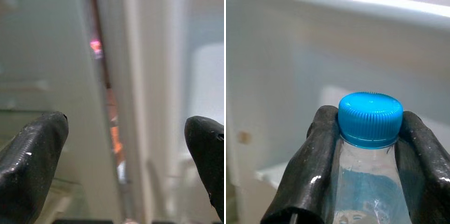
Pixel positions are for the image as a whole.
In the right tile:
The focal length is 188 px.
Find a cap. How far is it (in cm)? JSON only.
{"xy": [370, 117], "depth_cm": 7.4}
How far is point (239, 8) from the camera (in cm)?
16.3
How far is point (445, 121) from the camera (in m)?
0.168
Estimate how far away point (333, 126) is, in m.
0.076
